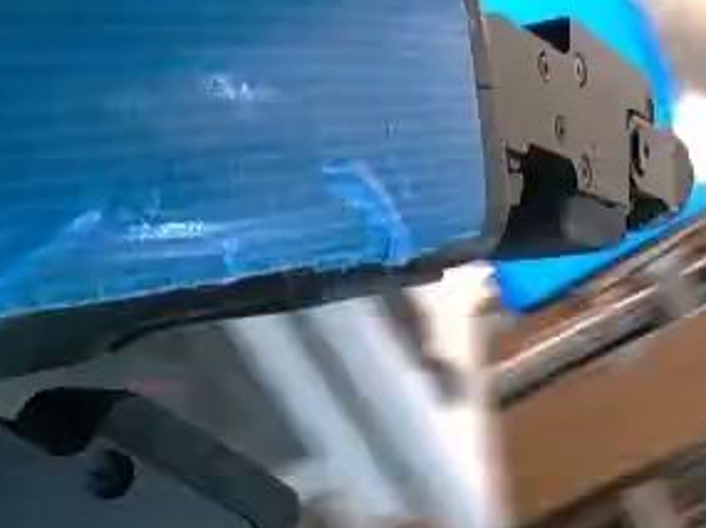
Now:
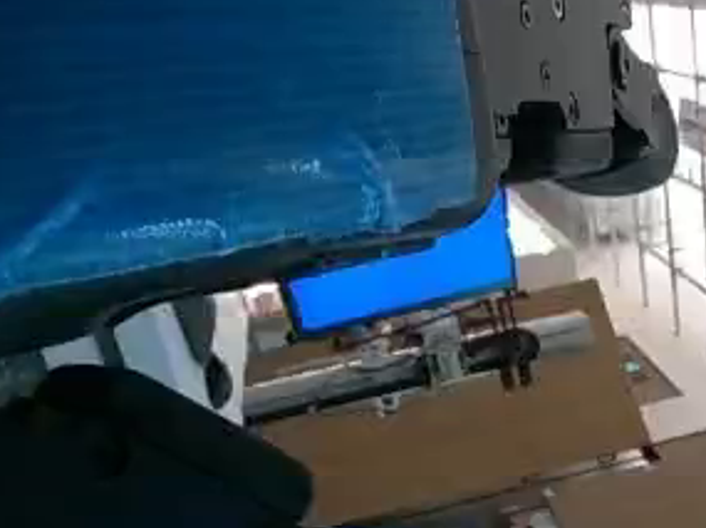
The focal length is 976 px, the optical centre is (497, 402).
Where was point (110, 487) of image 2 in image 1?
on the gripper
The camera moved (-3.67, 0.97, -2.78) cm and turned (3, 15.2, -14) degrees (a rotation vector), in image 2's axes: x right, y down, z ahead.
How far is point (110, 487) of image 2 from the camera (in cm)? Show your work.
Same point in image 1: it moves with the camera, so can't triangulate
Depth ~ 8.7 cm
